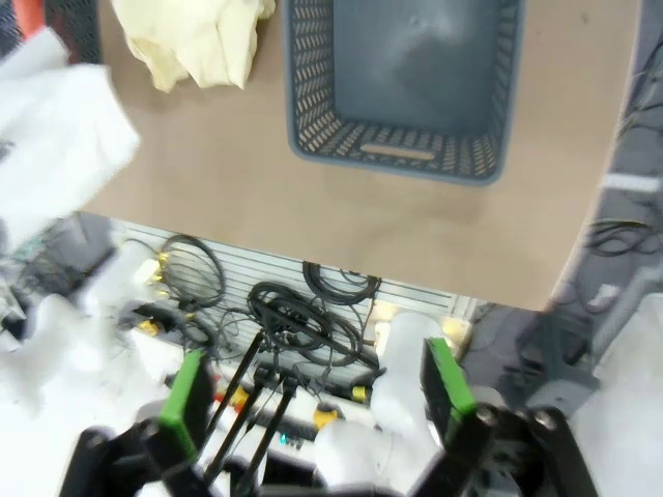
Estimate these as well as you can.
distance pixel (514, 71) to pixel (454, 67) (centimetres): 13.4
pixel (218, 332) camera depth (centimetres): 115.0
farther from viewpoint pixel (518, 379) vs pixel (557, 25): pixel (518, 379)
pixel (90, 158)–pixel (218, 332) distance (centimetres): 90.1
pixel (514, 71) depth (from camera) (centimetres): 27.8
